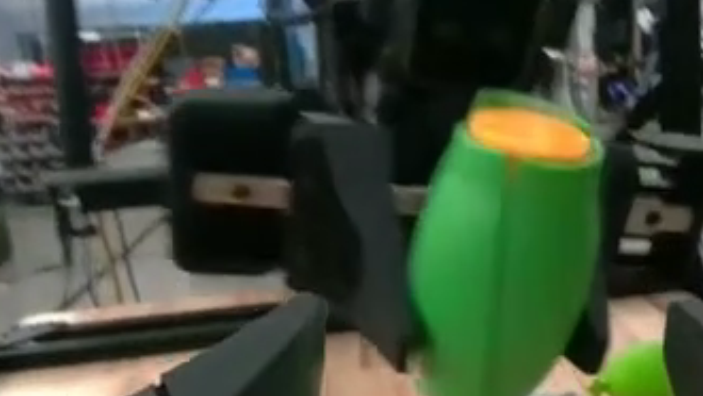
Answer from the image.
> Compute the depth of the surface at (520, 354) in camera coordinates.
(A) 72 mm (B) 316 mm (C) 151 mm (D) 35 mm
C
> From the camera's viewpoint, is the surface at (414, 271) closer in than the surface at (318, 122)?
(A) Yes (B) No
A
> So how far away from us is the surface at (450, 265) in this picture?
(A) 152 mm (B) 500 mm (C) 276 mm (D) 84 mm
A
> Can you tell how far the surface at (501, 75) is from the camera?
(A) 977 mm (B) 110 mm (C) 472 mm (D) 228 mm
D
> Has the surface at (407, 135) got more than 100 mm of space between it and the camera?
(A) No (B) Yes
B
